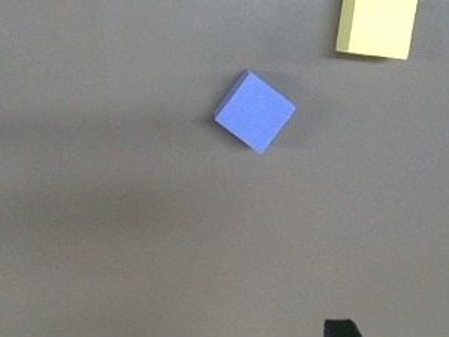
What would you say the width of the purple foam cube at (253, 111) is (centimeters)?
The purple foam cube at (253, 111): about 6.2 centimeters.
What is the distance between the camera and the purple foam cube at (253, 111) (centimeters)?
It's roughly 58.6 centimeters from the lens.
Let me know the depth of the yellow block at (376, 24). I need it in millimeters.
Somewhere near 567 millimeters.
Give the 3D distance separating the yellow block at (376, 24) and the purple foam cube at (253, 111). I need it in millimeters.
147 millimeters or so.
